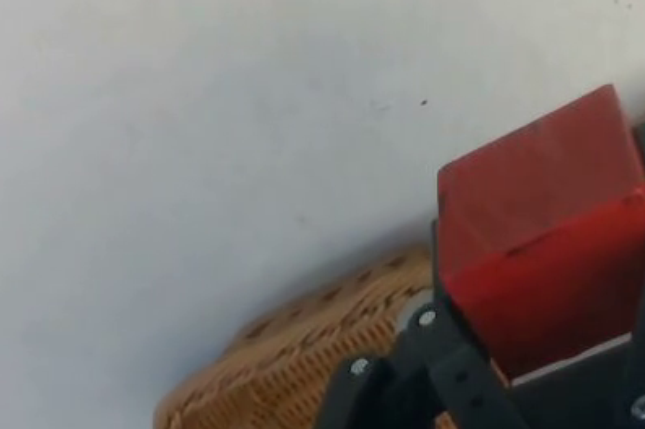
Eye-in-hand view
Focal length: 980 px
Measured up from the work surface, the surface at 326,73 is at 0 millimeters.
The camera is 409 millimeters above the work surface.
